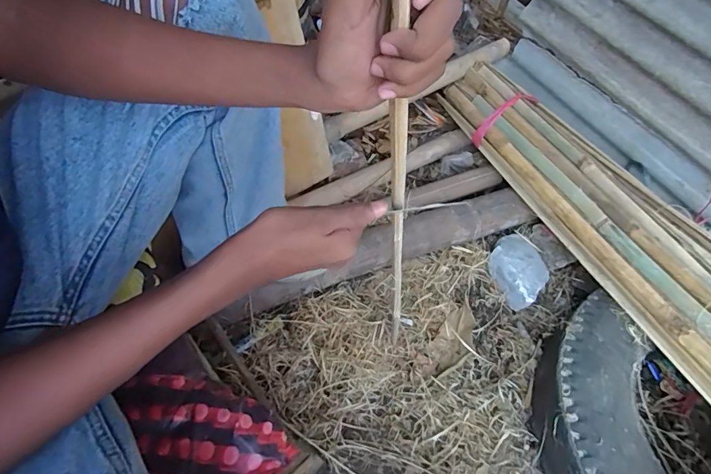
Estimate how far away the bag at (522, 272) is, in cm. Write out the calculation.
Edges: (500, 238), (536, 300)
Physical size: about 14.5 cm
Apparent size = sqrt((536 - 500)^2 + (300 - 238)^2) = 72 px
Focal length: about 410 px
Depth = focal length * physical size / apparent size = 410 * 14.5 / 72 = 82.6 cm
